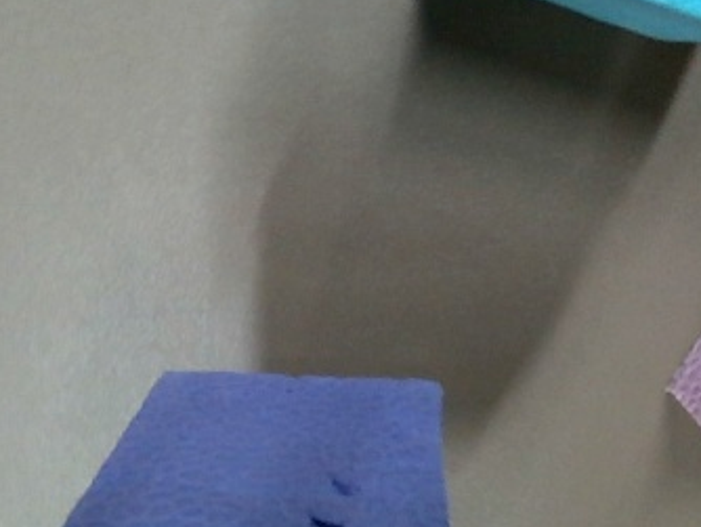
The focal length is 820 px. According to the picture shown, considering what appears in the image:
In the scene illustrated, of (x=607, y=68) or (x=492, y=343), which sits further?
(x=492, y=343)

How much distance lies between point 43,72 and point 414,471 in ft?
0.434

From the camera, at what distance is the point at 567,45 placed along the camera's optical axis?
19.2 centimetres

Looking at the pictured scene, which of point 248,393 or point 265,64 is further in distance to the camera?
point 265,64

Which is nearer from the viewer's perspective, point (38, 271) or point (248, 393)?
point (248, 393)

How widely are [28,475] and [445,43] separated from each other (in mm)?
165

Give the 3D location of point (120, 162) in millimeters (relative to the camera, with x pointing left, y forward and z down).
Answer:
(57, 202, -25)

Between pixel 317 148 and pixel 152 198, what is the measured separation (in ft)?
0.143

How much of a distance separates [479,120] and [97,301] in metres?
0.108

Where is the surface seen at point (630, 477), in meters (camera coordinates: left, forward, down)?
(-0.078, 0.225, 0.060)

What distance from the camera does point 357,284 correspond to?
210 millimetres

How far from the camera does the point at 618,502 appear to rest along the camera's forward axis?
0.227 meters

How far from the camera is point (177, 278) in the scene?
8.29 inches

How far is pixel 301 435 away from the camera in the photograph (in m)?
0.144

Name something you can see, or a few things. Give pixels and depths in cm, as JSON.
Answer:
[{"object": "held cube", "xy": [280, 502], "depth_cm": 12.5}]

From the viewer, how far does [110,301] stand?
0.699 feet

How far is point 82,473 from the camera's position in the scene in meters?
0.229

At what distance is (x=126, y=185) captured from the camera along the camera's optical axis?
8.02 inches
